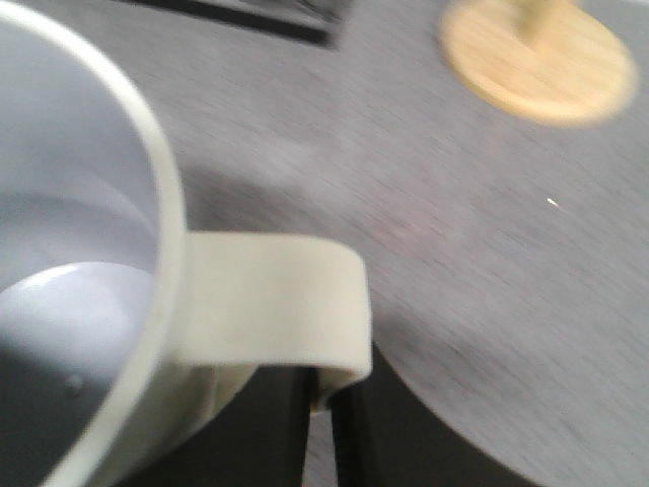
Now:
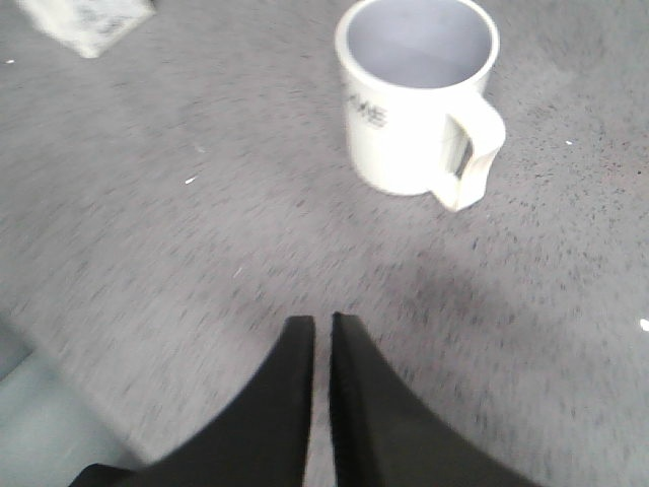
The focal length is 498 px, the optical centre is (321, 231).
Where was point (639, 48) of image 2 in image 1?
[359, 111]
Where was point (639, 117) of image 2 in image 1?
[369, 202]
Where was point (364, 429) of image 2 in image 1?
on the gripper
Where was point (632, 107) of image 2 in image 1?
[359, 190]
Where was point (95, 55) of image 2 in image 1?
out of view
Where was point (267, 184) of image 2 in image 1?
out of view
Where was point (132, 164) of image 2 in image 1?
out of view
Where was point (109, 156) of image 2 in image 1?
out of view
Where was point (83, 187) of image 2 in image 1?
out of view
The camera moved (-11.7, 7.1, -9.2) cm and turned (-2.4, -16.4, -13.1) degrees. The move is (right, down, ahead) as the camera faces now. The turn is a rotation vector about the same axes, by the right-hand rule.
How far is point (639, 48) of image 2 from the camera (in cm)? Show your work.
Same point in image 1: (359, 111)
Lens distortion: small
Corrected for the turn = (359, 111) rotated by (2.4, 16.4, 13.1) degrees = (542, 109)
Parallax in x = 542 - 639 = -97 px
Pixels from centre = 542 - 321 = 221 px
Depth = (focal length × move right - pixels from centre × move ahead) / parallax = (498 × (-11.7) - 221 × (-9.2)) / (-97) = (-5826.6 - (-2033.2)) / (-97) = -3793.4 / (-97) = 39.1 cm
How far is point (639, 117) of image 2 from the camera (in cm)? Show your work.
Same point in image 1: (369, 202)
Lens distortion: small
Corrected for the turn = (369, 202) rotated by (2.4, 16.4, 13.1) degrees = (529, 208)
Parallax in x = 529 - 639 = -110 px
Pixels from centre = 529 - 321 = 208 px
Depth = (focal length × move right - pixels from centre × move ahead) / parallax = (498 × (-11.7) - 208 × (-9.2)) / (-110) = (-5826.6 - (-1913.6)) / (-110) = -3913 / (-110) = 35.6 cm
